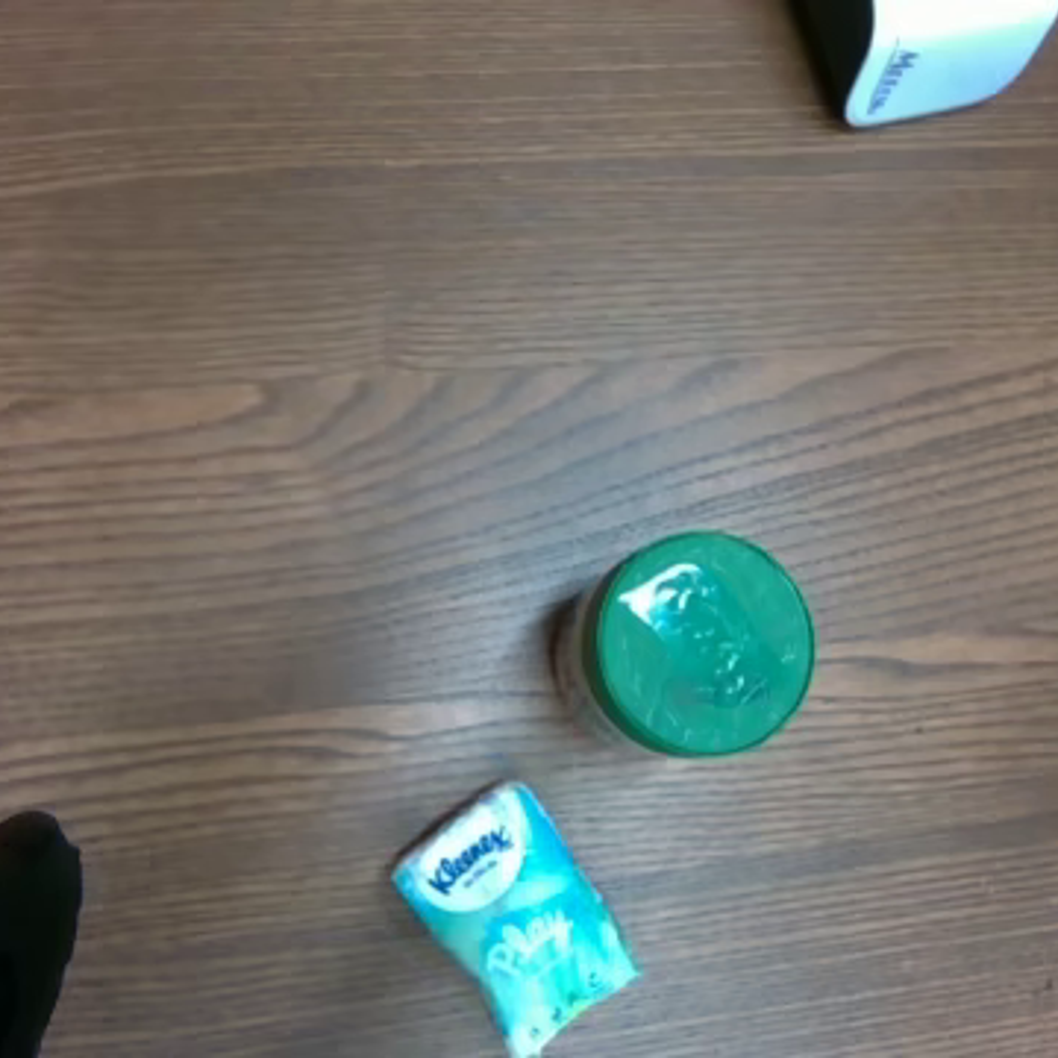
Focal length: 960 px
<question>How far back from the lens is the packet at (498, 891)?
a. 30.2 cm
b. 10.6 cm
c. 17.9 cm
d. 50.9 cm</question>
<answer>a. 30.2 cm</answer>
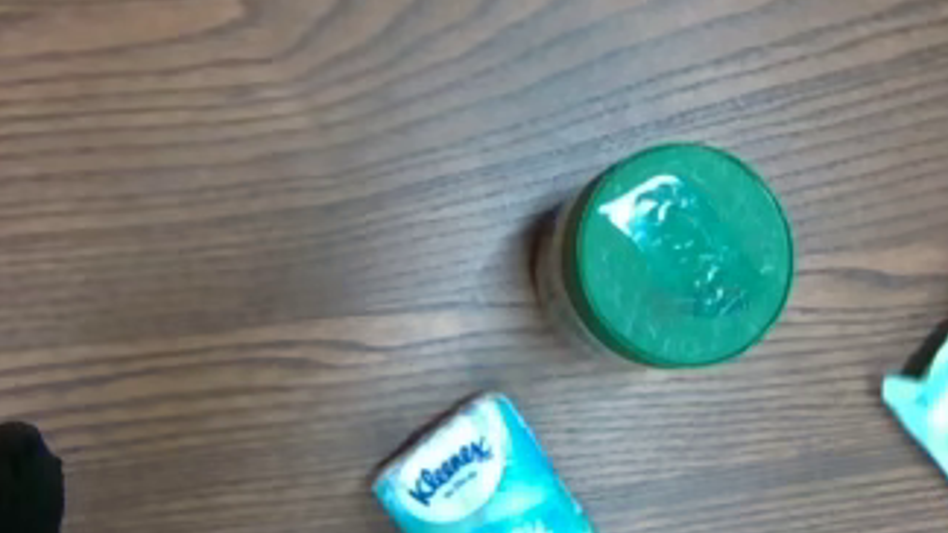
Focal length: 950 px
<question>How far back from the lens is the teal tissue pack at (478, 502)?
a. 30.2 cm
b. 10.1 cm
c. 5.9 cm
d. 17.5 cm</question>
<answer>a. 30.2 cm</answer>
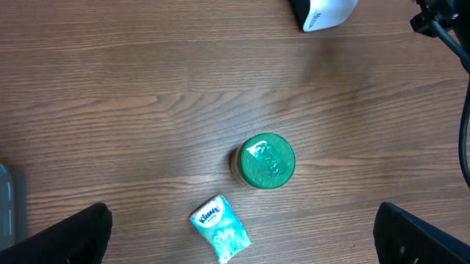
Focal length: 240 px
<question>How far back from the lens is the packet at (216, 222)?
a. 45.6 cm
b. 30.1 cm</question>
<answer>b. 30.1 cm</answer>
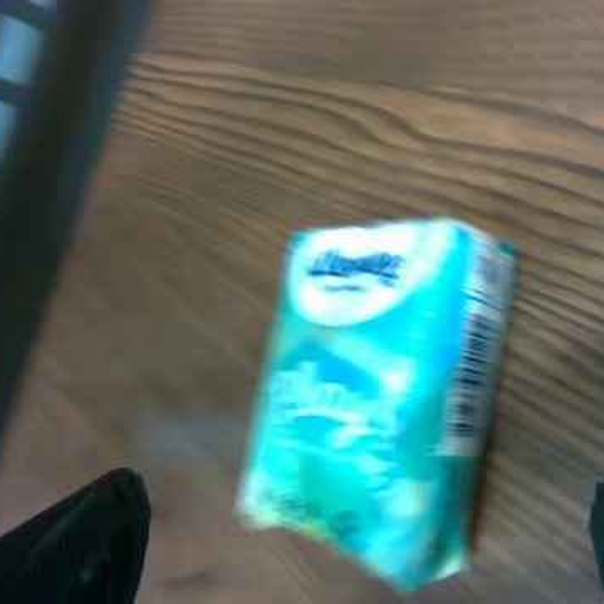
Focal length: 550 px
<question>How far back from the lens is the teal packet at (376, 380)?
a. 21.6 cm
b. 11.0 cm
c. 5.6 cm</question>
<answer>b. 11.0 cm</answer>
